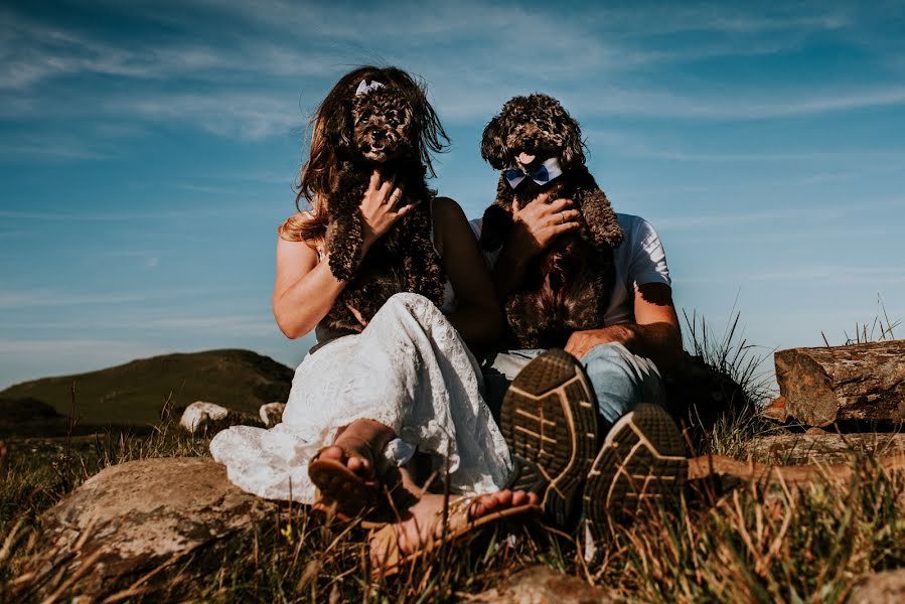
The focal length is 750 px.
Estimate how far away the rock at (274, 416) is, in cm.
767.2
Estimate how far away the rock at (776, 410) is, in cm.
495.3
